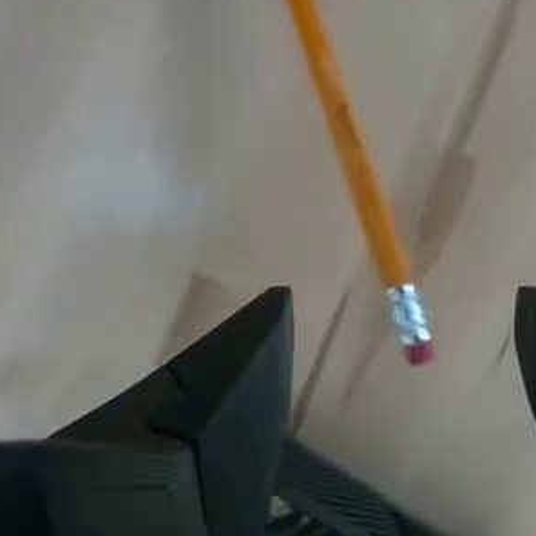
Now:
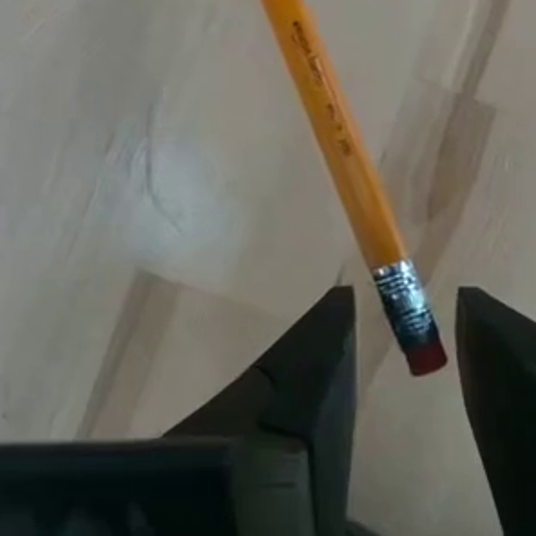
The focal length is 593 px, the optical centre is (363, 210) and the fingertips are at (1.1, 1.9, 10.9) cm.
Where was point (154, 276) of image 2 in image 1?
[207, 281]
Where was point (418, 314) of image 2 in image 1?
[416, 324]
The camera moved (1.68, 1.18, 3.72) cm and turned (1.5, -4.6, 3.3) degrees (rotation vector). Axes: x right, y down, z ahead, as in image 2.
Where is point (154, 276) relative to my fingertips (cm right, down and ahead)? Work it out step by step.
In image 1: (207, 281)
Lens distortion: small
With the camera's turn undone = (207, 281) rotated by (-1.5, 4.6, -3.3) degrees = (261, 303)
Shift in x = 261 - 154 = 107 px
Pixels from centre = 261 - 363 = -102 px
Depth = (focal length * move right - pixels from centre * move ahead) / shift = (593 * 1.68 - (-102) * 3.72) / 107 = (996.24 - (-379.44)) / 107 = 1375.68 / 107 = 12.9 cm
Right of the camera = (x - centre x) * depth / focal length = (154 - 363) * 12.9 / 593 = -4.5 cm
Down from the camera = (y - centre y) * depth / focal length = (276 - 210) * 12.9 / 593 = 1.4 cm
Offset = (right, down, depth) - fingertips = (-4.5, 1.4, 12.9) - (1.1, 1.9, 10.9) = (-5.6, -0.5, 2.0) cm
Between the fingers? no
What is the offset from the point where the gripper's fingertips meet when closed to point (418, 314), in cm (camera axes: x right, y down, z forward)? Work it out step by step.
In image 1: (416, 324)
Lens distortion: small
With the camera's turn undone = (416, 324) rotated by (-1.5, 4.6, -3.3) degrees = (472, 337)
Shift in x = 472 - 418 = 54 px
Pixels from centre = 472 - 363 = 109 px
Depth = (focal length * move right - pixels from centre * move ahead) / shift = (593 * 1.68 - 109 * 3.72) / 54 = (996.24 - 405.48) / 54 = 590.76 / 54 = 10.9 cm
Right of the camera = (x - centre x) * depth / focal length = (418 - 363) * 10.9 / 593 = 1.0 cm
Down from the camera = (y - centre y) * depth / focal length = (314 - 210) * 10.9 / 593 = 1.9 cm
Offset = (right, down, depth) - fingertips = (1.0, 1.9, 10.9) - (1.1, 1.9, 10.9) = (-0.1, 0.0, 0.0) cm
Between the fingers? yes
